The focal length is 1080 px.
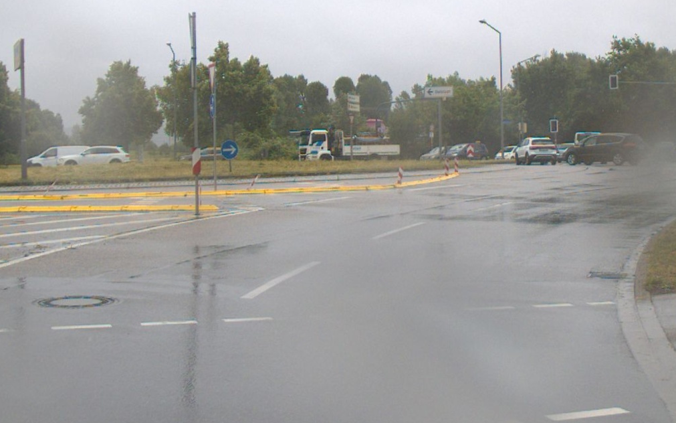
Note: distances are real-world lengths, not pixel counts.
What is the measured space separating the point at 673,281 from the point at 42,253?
7851mm

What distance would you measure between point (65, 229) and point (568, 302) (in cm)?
1030

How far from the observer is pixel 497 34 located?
44813 mm

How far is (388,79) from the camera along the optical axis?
4598 centimetres

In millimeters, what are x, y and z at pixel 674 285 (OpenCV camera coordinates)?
(3419, 715, 10903)

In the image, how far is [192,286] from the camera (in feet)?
68.9

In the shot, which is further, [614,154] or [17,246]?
[614,154]

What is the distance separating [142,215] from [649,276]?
11896mm

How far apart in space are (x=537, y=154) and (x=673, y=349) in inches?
2188

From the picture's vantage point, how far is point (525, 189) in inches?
1122

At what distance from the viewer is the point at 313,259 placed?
45.4ft

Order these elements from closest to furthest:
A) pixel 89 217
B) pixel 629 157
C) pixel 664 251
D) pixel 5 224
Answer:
pixel 664 251, pixel 5 224, pixel 89 217, pixel 629 157

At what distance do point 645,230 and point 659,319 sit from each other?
26.8ft

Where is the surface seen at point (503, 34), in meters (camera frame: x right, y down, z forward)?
(6.98, -7.07, 44.76)

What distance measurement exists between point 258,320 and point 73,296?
2.25m

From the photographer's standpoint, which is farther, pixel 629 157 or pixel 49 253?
pixel 629 157

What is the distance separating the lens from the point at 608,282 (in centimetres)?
1183

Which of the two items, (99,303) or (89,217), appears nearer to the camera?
(99,303)

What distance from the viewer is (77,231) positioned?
17616 mm

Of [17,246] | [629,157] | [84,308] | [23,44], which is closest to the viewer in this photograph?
[84,308]

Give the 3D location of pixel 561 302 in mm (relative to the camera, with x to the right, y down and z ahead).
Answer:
(2112, 814, 10178)

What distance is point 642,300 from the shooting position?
1029 cm

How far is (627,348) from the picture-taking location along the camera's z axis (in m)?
8.08
